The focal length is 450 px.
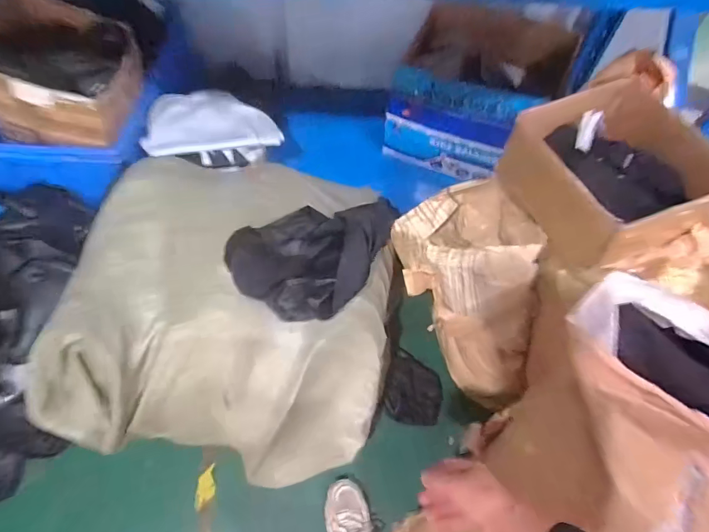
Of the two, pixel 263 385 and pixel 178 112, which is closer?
pixel 263 385

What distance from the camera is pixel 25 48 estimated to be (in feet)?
3.282

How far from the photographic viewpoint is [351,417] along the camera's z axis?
92.8 centimetres

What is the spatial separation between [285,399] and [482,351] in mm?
496

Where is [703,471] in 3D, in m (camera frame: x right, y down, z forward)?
(0.385, 0.226, 0.511)

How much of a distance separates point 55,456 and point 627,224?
141.8cm

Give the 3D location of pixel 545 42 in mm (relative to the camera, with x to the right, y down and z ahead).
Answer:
(550, -647, 1284)

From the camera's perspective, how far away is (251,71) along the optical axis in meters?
1.428

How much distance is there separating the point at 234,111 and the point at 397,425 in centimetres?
96.2

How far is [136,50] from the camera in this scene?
1.020 meters

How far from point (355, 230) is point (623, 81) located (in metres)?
0.609

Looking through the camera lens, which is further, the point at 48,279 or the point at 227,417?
the point at 48,279

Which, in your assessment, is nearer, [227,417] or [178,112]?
[227,417]

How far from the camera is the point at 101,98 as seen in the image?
95.7 centimetres

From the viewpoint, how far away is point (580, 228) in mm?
800

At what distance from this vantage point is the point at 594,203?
29.60 inches

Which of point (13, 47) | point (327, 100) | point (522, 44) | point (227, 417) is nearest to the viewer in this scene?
point (227, 417)

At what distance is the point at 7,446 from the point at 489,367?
117.6cm

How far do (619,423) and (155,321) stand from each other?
74.8 cm

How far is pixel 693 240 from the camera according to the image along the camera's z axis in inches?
33.95

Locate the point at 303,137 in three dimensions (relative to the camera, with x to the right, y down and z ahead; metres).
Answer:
(-0.179, -0.450, 1.537)

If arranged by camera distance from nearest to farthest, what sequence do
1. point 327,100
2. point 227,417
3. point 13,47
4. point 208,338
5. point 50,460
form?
point 208,338 < point 227,417 < point 13,47 < point 50,460 < point 327,100

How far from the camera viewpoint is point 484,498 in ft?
1.535
